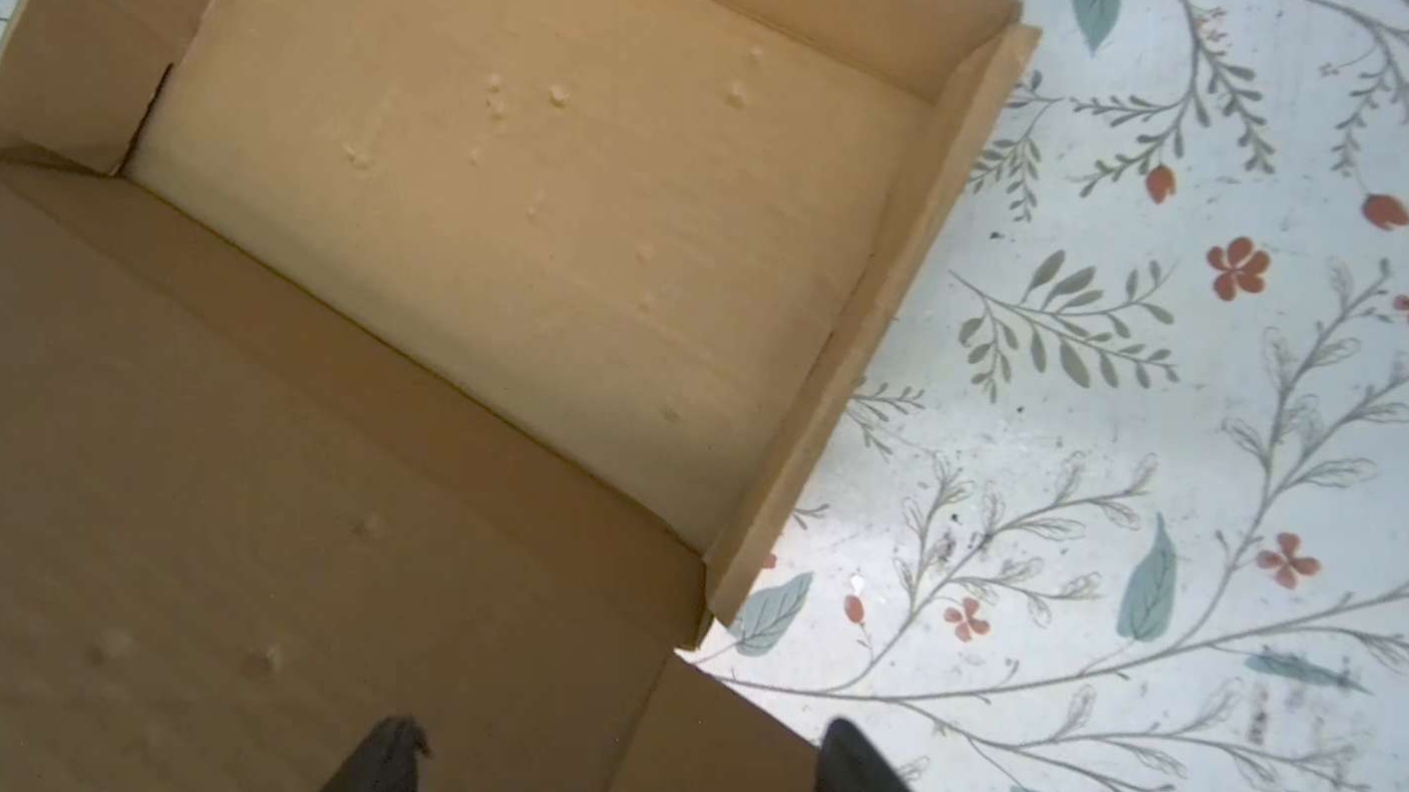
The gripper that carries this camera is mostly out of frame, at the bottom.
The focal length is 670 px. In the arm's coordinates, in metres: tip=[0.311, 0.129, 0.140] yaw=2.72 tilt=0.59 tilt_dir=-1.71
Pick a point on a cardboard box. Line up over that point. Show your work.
Cardboard box: at (547, 223)
Going straight down, the gripper lands at: (682, 573)
Offset right in the image: about -0.045 m
Offset up in the image: about 0.112 m
Image right, in the arm's axes = (cos(yaw), sin(yaw)) = (cos(2.72), sin(2.72)) = (-0.912, 0.409)
Image up, in the arm's axes = (-sin(yaw), cos(yaw)) = (-0.409, -0.912)
Move = offset right * image right + offset up * image up = -0.045 * (-0.912, 0.409) + 0.112 * (-0.409, -0.912) = (-0.005, -0.121) m
Target = tip + move = (0.311, 0.129) + (-0.005, -0.121) = (0.306, 0.008) m
Distance to move = sqrt((-0.005)^2 + (-0.121)^2) = 0.121 m
Already lined up (within 0.02 m)? 0.121 >= 0.02, so no
